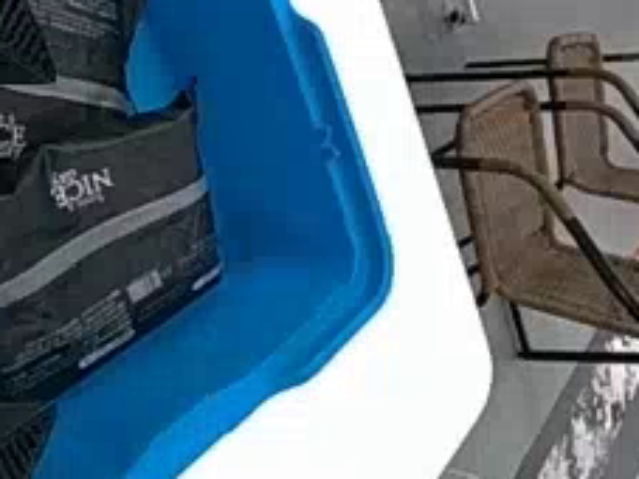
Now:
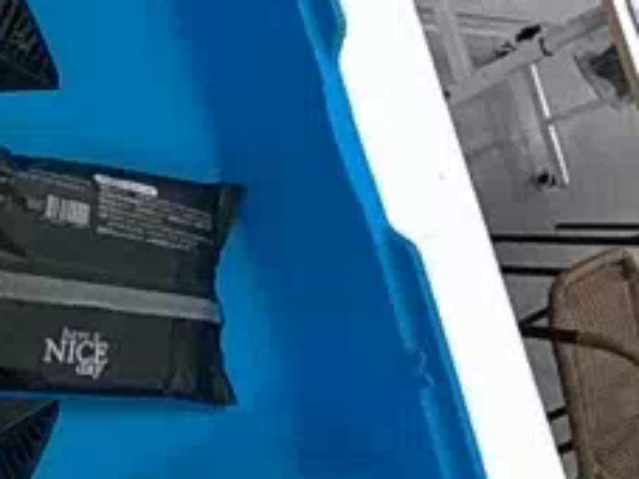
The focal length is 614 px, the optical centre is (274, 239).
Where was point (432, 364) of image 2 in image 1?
[337, 138]
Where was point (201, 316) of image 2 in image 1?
[111, 105]
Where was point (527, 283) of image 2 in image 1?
[438, 119]
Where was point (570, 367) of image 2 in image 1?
[474, 193]
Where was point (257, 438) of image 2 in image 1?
hidden
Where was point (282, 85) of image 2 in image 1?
out of view
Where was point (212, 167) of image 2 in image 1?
out of view
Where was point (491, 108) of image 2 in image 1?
out of view
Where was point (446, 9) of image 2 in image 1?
out of view
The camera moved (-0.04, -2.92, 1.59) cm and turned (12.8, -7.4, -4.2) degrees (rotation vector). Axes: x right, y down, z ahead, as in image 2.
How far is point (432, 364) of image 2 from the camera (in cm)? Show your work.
Match in image 1: (337, 138)
Lens distortion: small
Without the rotation = (337, 138) rotated by (-12.8, 7.4, 4.2) degrees = (420, 283)
Parallax in y = 283 - 364 = -81 px
Pixels from centre = 283 - 239 = 44 px
Depth = (focal length · move down - pixels from centre · move ahead) / parallax = (614 · (-2.92) - 44 · 1.59) / (-81) = (-1792.88 - 69.96) / (-81) = -1862.84 / (-81) = 23.0 cm
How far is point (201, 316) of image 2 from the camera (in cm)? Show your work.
Match in image 1: (111, 105)
Lens distortion: small
Without the rotation = (111, 105) rotated by (-12.8, 7.4, 4.2) degrees = (201, 238)
Parallax in y = 238 - 316 = -78 px
Pixels from centre = 238 - 239 = -1 px
Depth = (focal length · move down - pixels from centre · move ahead) / parallax = (614 · (-2.92) - (-1) · 1.59) / (-78) = (-1792.88 - (-1.59)) / (-78) = -1791.29 / (-78) = 23.0 cm
